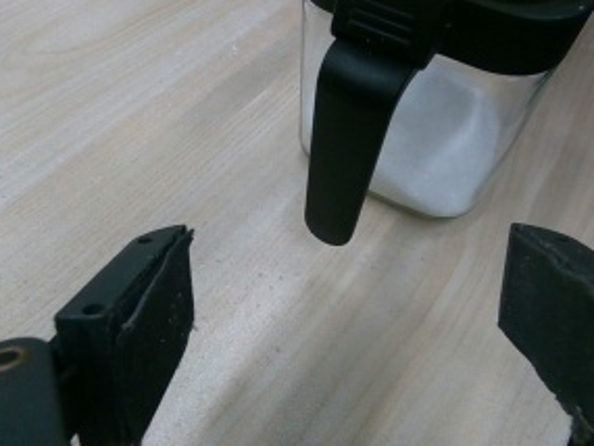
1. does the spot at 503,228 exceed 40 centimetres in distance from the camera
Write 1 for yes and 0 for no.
0
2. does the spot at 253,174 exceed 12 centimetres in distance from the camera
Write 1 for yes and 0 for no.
1
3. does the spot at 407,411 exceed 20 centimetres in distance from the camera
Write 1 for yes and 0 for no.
0
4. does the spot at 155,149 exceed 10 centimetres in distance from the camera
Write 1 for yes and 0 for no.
1
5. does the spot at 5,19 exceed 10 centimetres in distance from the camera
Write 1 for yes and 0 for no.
1
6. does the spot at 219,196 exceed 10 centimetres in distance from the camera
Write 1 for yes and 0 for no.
1
